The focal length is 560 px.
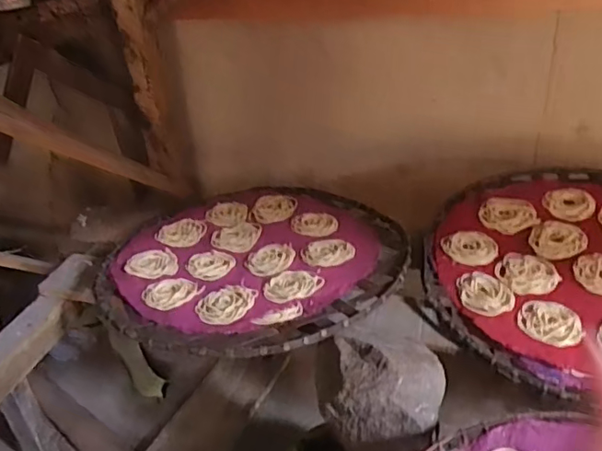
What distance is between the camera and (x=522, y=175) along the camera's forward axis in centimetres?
89.8

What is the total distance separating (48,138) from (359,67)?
0.597 metres

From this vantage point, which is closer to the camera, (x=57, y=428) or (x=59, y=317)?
(x=59, y=317)

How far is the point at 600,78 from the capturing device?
917 millimetres

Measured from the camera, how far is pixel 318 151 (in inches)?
47.11

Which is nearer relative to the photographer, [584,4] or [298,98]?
[584,4]

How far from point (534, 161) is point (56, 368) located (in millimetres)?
1070

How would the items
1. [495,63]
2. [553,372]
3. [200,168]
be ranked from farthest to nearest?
[200,168] > [495,63] > [553,372]

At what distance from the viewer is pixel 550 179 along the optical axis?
2.874ft

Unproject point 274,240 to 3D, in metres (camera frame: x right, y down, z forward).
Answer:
(-0.038, 0.022, 0.813)

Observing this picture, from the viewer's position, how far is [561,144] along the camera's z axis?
0.981m

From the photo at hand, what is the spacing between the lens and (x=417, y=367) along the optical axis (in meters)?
0.577

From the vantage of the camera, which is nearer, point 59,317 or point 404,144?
point 59,317

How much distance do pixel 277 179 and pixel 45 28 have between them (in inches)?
21.18

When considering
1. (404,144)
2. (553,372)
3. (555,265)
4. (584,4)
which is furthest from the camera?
(404,144)

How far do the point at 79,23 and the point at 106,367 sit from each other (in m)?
0.778

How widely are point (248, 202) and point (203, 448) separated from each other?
44.6 centimetres

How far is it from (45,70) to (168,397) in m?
0.668

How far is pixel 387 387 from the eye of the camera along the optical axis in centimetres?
56.5

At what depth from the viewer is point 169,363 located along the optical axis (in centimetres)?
118.8

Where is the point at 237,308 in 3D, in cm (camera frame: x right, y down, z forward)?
(-7.5, 9.9, 66.5)

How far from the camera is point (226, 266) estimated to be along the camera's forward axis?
75.9cm

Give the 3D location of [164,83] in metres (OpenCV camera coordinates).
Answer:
(-0.247, -0.257, 1.013)
